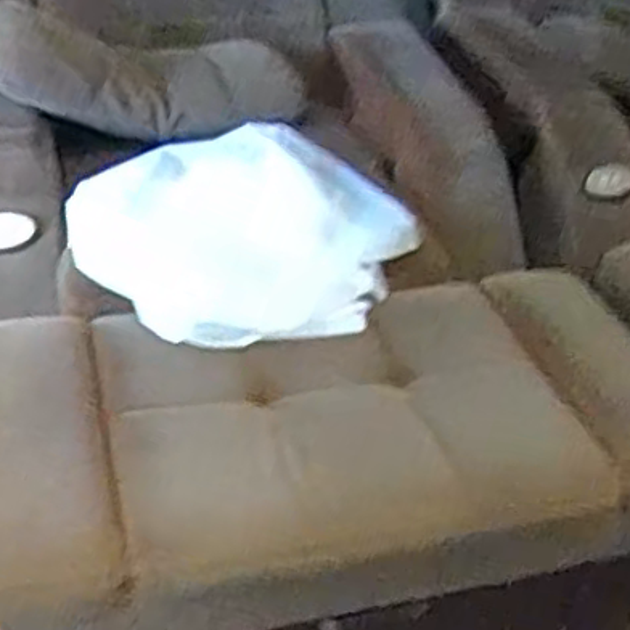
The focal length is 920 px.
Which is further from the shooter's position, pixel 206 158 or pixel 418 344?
pixel 206 158

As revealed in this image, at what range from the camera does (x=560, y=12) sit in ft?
6.728

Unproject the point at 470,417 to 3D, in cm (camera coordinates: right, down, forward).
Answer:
(19.7, 13.0, 115.5)

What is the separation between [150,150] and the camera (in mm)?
1534

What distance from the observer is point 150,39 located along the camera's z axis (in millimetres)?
1690

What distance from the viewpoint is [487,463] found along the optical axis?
109.5cm

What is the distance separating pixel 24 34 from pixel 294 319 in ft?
2.283

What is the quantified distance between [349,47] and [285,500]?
1.033m

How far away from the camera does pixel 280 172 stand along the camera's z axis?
147.9 centimetres

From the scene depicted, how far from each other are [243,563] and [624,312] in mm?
760

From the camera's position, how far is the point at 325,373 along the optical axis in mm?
1193

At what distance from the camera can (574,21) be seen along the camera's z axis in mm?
2073

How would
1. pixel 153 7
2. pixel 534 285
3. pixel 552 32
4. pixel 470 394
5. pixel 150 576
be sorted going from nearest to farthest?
pixel 150 576
pixel 470 394
pixel 534 285
pixel 153 7
pixel 552 32

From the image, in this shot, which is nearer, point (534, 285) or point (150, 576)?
point (150, 576)

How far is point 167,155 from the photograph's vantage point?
1.518 meters

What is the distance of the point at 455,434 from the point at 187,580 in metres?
0.377

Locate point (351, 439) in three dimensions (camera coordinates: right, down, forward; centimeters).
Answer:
(4.4, 15.3, 111.2)

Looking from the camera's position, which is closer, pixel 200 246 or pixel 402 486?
pixel 402 486

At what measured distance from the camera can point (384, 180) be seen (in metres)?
1.646

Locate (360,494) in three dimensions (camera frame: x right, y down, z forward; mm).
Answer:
(53, 208, 1051)

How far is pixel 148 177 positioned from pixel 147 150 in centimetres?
7.2

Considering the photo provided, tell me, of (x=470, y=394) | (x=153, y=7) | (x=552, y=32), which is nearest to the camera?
(x=470, y=394)

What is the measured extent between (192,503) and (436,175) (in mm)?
861
